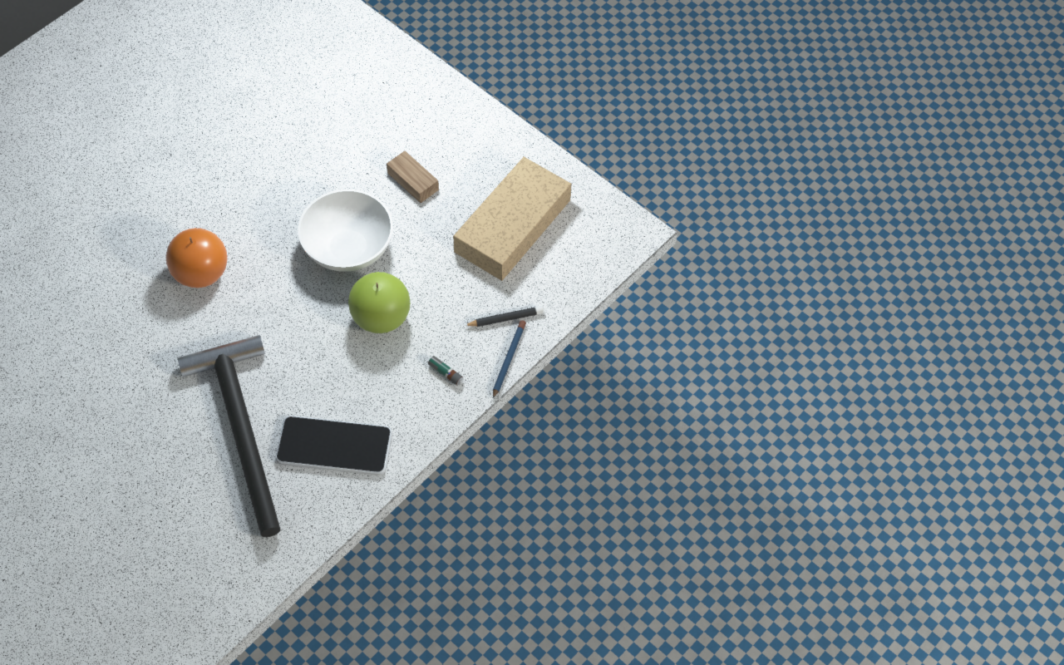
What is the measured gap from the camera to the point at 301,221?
2000 millimetres

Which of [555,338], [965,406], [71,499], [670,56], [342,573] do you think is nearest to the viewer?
[71,499]

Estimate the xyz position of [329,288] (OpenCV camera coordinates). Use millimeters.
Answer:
(-275, -59, 2001)

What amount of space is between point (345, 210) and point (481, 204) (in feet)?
0.628

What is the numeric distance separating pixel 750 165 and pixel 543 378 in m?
0.646

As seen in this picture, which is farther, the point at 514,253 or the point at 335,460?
the point at 514,253

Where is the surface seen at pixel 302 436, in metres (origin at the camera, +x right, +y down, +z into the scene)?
(-0.293, 0.133, 1.876)

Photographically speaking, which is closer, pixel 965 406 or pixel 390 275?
pixel 390 275

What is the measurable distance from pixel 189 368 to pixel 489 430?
0.825 m

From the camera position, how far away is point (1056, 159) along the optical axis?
2.974m

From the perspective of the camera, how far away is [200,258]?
194.0 centimetres

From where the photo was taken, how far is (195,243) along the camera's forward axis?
76.58 inches

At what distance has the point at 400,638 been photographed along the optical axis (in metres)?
2.434

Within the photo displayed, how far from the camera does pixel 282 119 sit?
2.149 m

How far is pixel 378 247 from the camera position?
2022 mm

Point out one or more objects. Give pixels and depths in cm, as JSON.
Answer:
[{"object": "phone", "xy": [333, 445], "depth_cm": 187.0}, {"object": "box", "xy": [512, 218], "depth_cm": 201.6}]

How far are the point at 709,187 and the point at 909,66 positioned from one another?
546 millimetres

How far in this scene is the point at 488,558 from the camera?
8.235 ft
